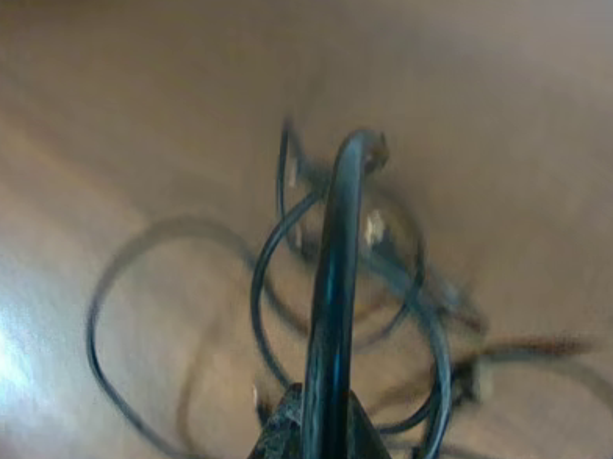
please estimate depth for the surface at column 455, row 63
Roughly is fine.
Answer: That's 42 cm.
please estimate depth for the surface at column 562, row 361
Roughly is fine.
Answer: That's 34 cm.
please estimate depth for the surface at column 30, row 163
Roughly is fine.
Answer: That's 48 cm.
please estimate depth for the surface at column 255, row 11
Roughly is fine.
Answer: That's 48 cm.
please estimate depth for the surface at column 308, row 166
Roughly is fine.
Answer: That's 42 cm.
